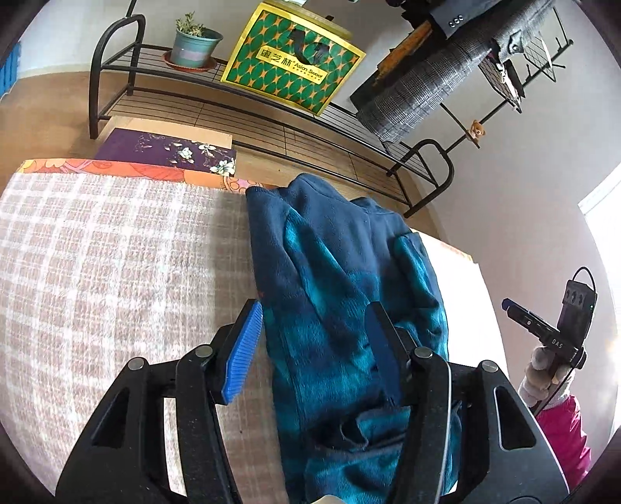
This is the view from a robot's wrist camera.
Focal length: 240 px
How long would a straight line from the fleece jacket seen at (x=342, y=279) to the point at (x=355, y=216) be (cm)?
Approximately 14.0 centimetres
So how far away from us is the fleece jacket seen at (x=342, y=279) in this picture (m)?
Approximately 0.229 metres
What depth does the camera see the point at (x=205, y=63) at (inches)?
Approximately 20.4 inches
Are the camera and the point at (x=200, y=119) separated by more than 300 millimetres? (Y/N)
Y
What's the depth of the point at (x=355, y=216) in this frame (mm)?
Approximately 342 millimetres
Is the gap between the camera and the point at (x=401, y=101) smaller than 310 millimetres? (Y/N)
N
